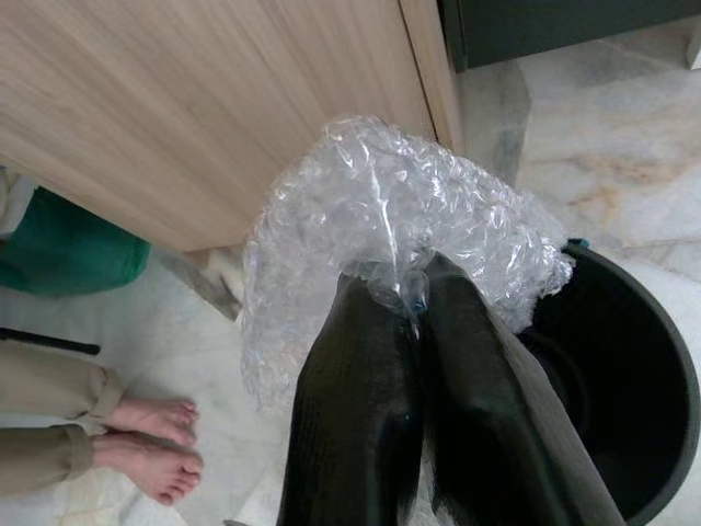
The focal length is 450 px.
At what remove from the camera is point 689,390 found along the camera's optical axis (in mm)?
354

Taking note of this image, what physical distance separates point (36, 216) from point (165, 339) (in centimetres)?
33.6

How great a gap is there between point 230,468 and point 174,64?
0.66 m

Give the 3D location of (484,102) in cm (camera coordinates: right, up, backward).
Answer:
(26.0, 30.7, -85.1)

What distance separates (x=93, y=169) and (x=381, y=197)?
2.039 ft

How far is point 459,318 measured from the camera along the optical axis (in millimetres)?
67

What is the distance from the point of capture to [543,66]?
84.0cm

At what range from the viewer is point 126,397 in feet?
2.69

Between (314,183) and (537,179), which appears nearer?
(314,183)

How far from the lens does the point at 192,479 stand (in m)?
0.79

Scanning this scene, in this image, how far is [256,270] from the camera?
0.423ft

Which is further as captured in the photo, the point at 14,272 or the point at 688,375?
the point at 14,272

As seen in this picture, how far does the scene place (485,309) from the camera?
0.07 meters

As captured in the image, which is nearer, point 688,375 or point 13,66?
point 688,375

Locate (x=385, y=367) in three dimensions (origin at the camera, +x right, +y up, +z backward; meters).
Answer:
(0.005, -0.014, -0.059)

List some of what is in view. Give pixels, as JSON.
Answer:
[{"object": "black rubbish bin", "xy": [646, 404]}]

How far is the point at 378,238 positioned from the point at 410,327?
2.8 centimetres

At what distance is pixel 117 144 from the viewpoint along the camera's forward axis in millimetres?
540
